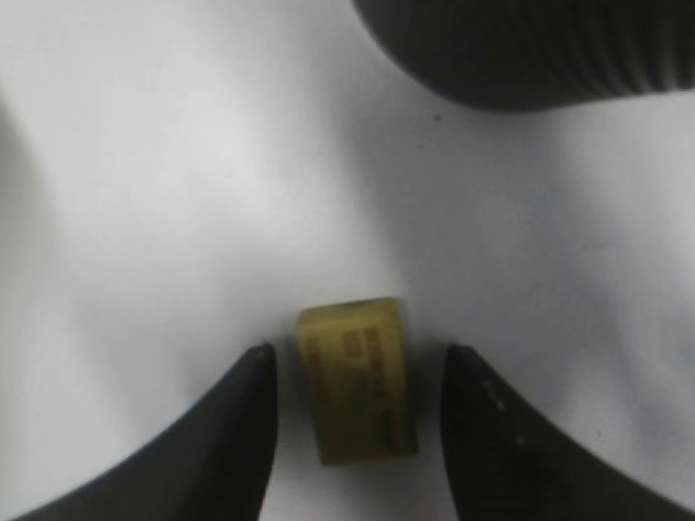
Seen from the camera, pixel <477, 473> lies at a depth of 95 millimetres.
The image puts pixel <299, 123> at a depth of 113 millimetres.
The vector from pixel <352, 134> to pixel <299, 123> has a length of 11 millimetres.
